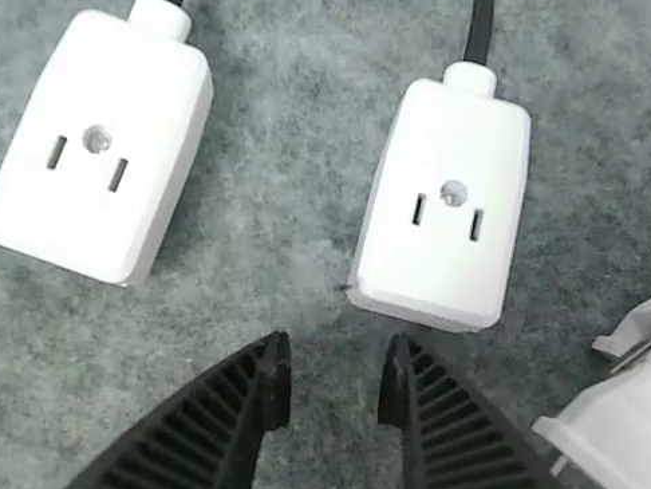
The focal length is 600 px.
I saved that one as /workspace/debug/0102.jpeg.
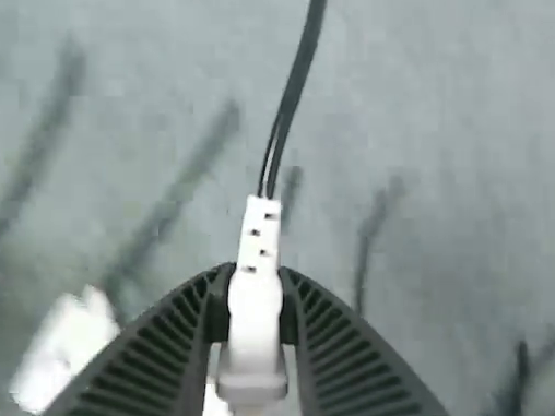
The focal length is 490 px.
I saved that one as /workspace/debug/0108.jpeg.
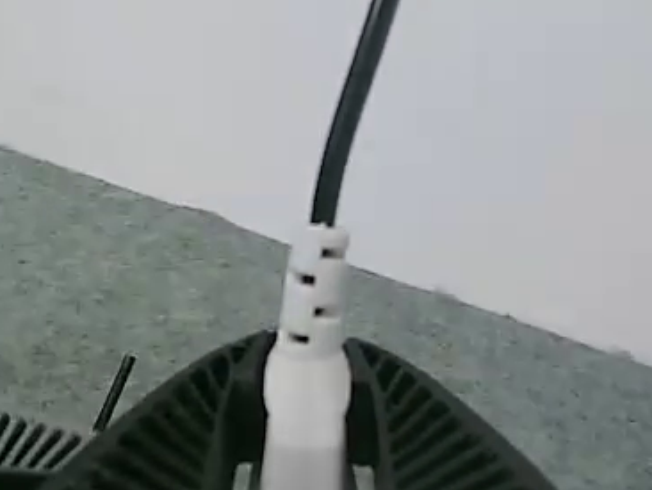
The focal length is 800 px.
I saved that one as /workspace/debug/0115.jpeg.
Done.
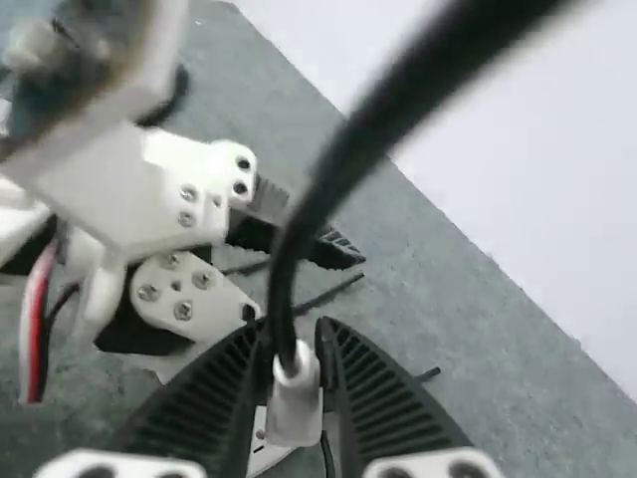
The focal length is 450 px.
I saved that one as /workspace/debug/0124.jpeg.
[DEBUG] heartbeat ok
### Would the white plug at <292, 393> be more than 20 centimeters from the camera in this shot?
No

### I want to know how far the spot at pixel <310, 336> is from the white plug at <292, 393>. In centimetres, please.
~23.5 centimeters

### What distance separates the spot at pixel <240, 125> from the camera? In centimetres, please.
~48.8 centimeters

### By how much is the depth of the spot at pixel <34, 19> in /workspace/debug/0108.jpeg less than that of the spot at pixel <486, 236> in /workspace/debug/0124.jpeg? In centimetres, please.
18.9 centimeters

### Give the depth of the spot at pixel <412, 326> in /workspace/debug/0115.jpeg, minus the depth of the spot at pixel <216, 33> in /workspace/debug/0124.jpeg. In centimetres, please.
-9.9 centimeters

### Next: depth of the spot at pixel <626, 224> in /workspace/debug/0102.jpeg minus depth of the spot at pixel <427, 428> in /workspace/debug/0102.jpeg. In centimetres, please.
~5.1 centimeters

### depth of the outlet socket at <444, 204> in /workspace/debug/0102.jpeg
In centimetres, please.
~12.4 centimeters

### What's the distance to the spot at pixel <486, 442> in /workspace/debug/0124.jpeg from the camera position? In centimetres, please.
~33.9 centimeters

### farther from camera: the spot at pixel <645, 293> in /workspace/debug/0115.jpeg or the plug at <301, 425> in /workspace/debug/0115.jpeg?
The spot at pixel <645, 293> in /workspace/debug/0115.jpeg

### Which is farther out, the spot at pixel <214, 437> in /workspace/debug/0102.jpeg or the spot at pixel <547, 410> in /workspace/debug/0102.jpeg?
The spot at pixel <547, 410> in /workspace/debug/0102.jpeg

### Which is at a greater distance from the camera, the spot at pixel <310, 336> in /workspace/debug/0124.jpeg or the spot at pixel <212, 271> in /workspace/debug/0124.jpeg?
The spot at pixel <310, 336> in /workspace/debug/0124.jpeg

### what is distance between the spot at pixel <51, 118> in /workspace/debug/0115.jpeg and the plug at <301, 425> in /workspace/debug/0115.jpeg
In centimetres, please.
~59.4 centimeters

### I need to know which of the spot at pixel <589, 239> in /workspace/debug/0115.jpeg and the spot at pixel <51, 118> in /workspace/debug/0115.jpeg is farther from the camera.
The spot at pixel <51, 118> in /workspace/debug/0115.jpeg

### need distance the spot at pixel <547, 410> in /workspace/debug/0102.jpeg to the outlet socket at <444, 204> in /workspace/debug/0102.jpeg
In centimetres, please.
~5.9 centimeters

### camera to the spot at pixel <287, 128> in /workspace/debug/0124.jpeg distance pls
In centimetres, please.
~52.6 centimeters

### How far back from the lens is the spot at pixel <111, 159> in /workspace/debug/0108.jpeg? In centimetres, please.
~30.2 centimeters

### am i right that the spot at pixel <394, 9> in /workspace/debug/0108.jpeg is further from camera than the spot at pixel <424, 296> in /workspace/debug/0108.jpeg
Yes

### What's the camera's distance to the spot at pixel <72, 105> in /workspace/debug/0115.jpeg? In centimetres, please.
~63.1 centimeters

